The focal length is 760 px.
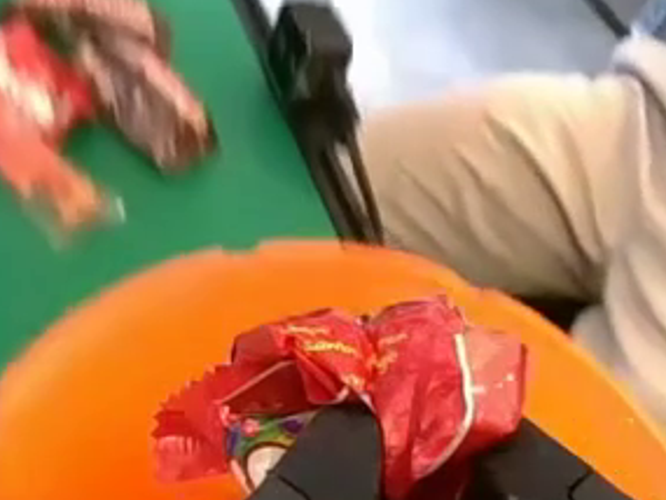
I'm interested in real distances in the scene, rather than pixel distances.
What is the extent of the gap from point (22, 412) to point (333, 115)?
28.5 cm

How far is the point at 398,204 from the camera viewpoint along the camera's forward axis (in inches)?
29.22

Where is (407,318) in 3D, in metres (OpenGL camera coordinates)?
(0.010, -0.010, -0.106)

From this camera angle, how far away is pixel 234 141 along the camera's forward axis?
402 millimetres

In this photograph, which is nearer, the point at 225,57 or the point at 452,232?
the point at 225,57

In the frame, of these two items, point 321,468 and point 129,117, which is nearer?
point 321,468

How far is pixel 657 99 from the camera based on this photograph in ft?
2.35

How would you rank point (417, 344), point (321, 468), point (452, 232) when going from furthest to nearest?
1. point (452, 232)
2. point (417, 344)
3. point (321, 468)

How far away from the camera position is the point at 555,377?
20.5cm

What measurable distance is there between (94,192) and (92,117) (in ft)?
0.16

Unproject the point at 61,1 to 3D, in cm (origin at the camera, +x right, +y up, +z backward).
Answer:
(-14.2, 13.0, -39.5)

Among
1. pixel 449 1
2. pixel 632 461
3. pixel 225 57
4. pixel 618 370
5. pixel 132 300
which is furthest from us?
pixel 449 1

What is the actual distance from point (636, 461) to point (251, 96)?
11.77 inches

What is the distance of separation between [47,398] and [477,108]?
0.65m

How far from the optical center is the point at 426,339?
0.327ft

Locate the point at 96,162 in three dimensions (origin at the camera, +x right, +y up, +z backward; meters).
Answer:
(-0.115, 0.042, -0.366)

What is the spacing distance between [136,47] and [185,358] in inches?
10.21

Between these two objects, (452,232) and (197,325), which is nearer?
(197,325)

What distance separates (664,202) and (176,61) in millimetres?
445

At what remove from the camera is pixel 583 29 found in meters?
2.34

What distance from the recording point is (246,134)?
0.41 m

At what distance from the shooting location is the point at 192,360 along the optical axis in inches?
7.09

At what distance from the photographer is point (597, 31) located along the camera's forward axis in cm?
234.8
